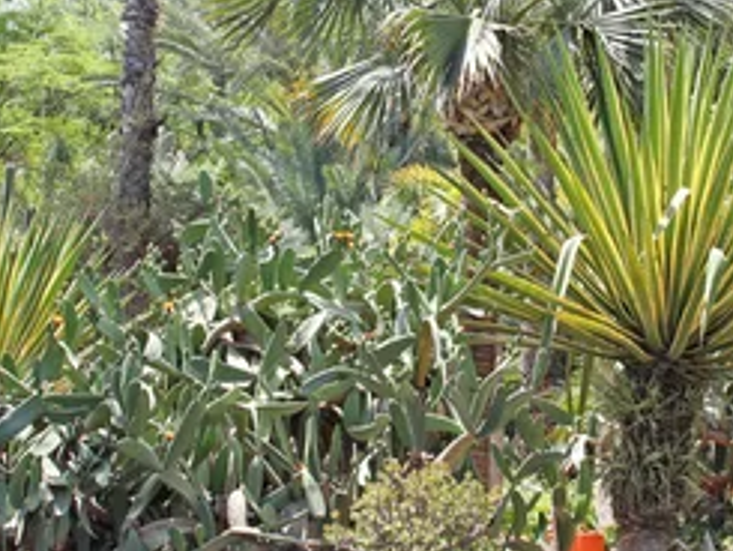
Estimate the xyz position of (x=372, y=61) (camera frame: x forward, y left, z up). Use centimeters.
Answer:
(1486, -5, 174)

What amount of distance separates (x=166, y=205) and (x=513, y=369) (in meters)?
16.2

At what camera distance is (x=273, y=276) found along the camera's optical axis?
10322mm

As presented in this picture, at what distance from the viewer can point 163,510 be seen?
951 centimetres

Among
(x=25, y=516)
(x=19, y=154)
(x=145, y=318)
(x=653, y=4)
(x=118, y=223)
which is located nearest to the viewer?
(x=25, y=516)

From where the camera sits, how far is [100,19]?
36.2 m

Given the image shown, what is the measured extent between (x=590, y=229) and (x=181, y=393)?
2.58 meters

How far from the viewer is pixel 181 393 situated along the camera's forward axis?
9685mm

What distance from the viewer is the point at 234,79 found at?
101 feet

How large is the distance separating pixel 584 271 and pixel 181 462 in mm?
2867

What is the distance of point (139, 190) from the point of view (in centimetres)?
1696

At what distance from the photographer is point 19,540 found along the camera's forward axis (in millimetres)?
9102

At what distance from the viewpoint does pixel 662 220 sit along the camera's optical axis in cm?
1033

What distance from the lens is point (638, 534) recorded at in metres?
11.2

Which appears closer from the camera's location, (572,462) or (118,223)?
(572,462)

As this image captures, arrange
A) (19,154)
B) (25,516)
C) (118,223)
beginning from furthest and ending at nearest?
(19,154) → (118,223) → (25,516)

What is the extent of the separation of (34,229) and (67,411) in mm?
2312

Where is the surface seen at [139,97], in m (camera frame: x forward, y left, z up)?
(16.95, 2.11, 1.65)

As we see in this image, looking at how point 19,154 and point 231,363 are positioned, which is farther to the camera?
point 19,154

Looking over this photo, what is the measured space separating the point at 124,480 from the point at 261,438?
0.73m

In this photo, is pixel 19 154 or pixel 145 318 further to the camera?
pixel 19 154

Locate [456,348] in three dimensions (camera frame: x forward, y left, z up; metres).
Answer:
(10.12, -0.50, -0.40)

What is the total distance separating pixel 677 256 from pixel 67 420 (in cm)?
360
